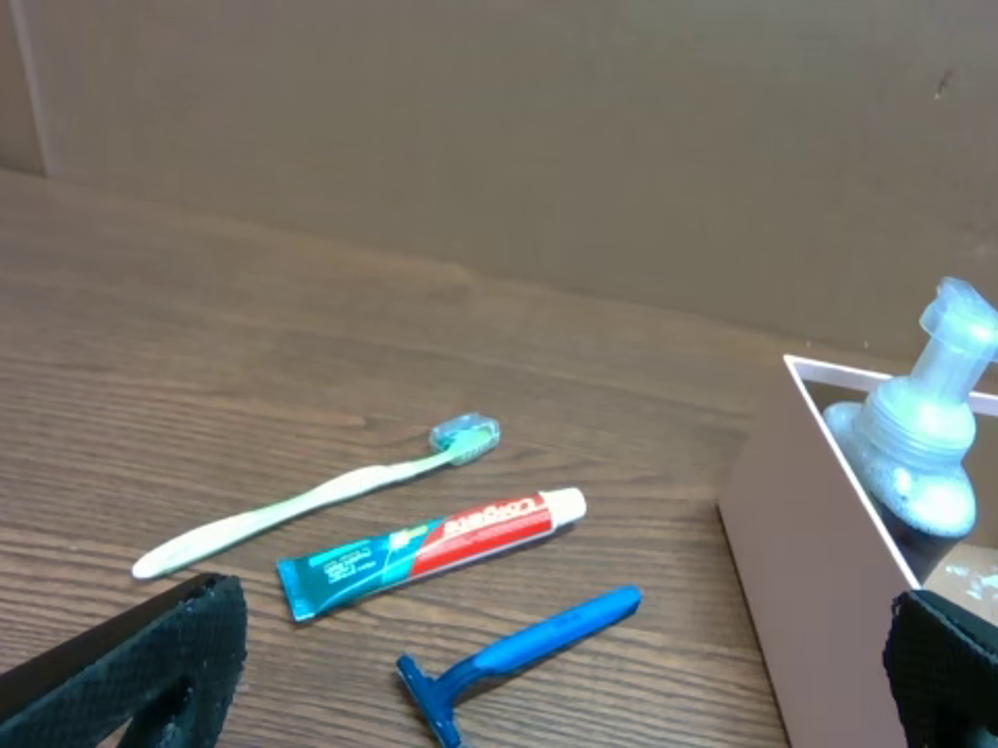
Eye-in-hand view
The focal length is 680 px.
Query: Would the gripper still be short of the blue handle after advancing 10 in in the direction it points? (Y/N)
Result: N.
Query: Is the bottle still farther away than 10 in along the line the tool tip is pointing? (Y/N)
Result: N.
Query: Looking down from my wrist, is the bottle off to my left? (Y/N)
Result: N.
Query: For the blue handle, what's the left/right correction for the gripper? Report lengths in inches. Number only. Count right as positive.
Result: +0.4
